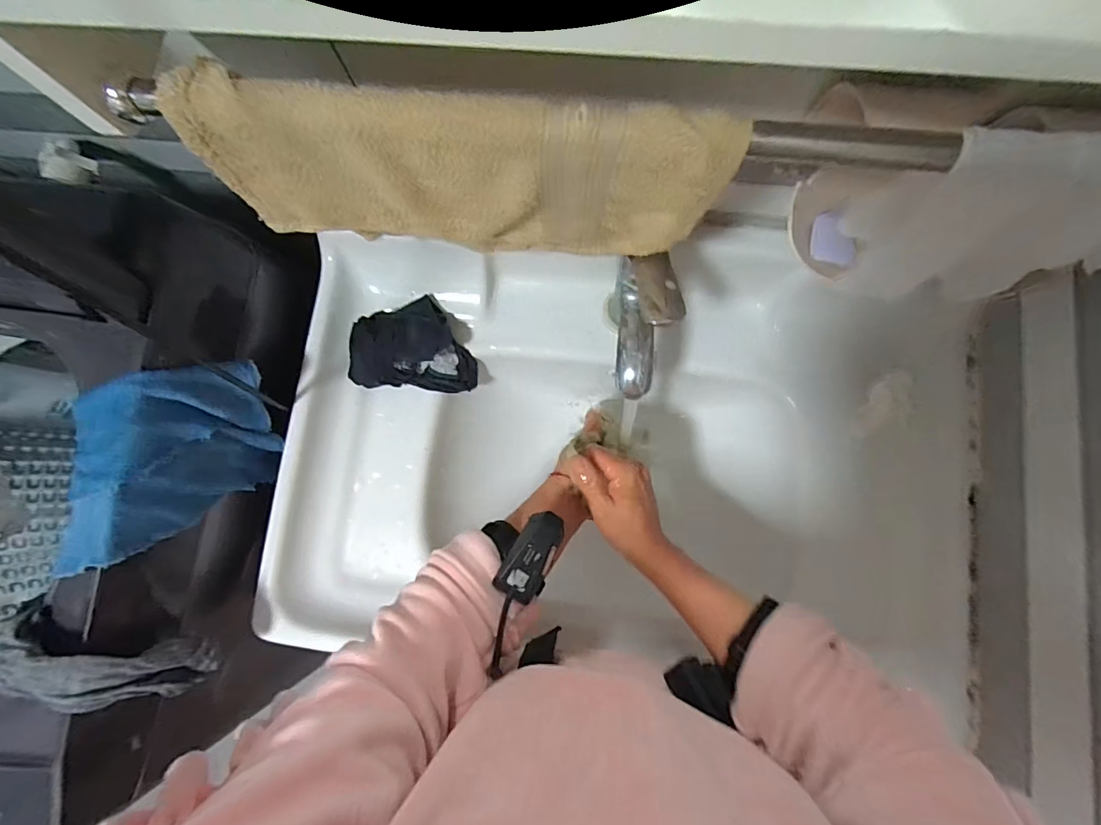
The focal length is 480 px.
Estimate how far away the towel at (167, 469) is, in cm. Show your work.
Edges: (61, 534), (282, 446)
Physical size ≈ 23.0 cm
Size in the image = √((282 - 61)² + (534 - 446)²) = 238 px
Distance from the camera = focal length × physical size / size in the image = 480 × 23.0 / 238 = 46.4 cm
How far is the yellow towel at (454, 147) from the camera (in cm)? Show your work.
Edges: (157, 106), (740, 166)
Physical size ≈ 40.0 cm
Size in the image = √((740 - 157)² + (166 - 106)²) = 586 px
Distance from the camera = focal length × physical size / size in the image = 480 × 40.0 / 586 = 32.8 cm
